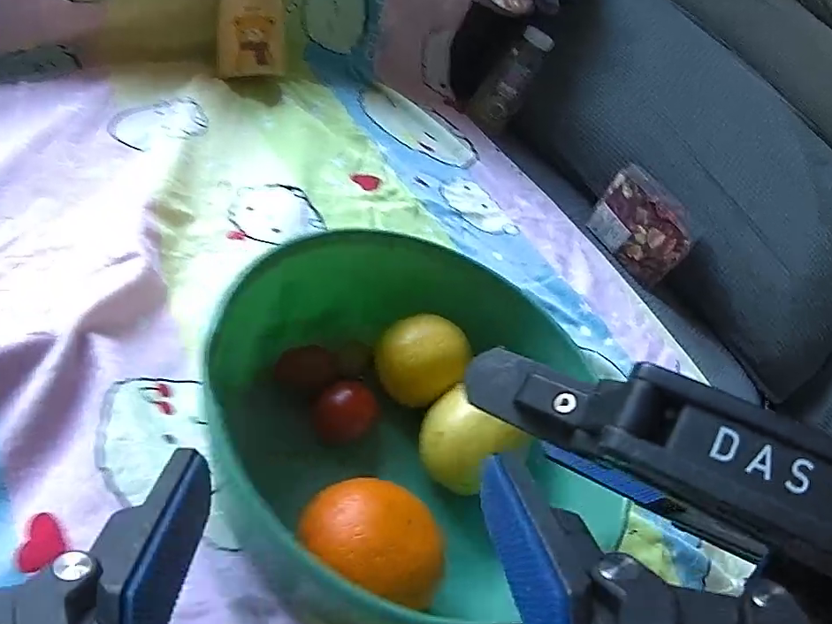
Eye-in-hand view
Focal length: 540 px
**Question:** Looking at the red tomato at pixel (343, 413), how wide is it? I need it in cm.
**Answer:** Approx. 3.4 centimetres

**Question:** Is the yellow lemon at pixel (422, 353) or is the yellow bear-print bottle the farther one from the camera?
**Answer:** The yellow bear-print bottle

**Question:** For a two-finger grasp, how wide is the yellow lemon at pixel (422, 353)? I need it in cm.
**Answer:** Approx. 5.2 centimetres

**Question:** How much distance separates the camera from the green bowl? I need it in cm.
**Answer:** Approx. 29.2 centimetres

